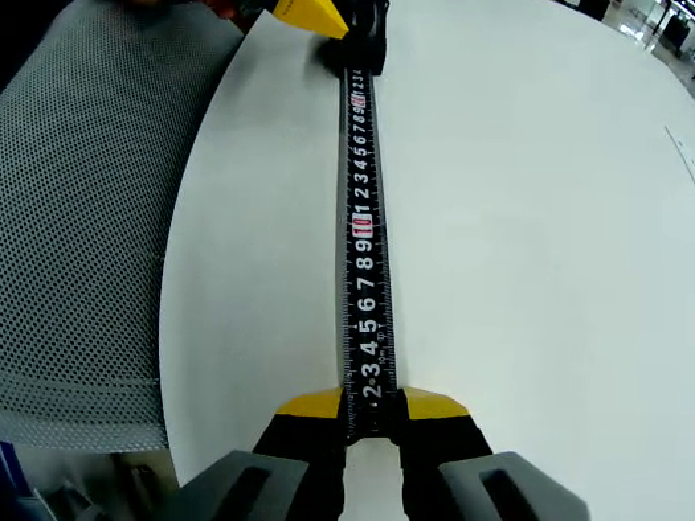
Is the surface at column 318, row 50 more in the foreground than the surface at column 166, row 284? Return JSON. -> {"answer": false}
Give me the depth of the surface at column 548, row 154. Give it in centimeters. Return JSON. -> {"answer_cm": 15.8}
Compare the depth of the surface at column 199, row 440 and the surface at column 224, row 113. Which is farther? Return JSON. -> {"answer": "surface at column 224, row 113"}
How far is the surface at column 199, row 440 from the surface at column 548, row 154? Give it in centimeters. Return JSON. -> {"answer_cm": 30.5}
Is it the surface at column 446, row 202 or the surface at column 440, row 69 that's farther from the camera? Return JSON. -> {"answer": "surface at column 440, row 69"}
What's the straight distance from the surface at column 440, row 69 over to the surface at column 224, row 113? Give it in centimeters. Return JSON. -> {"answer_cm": 19.0}
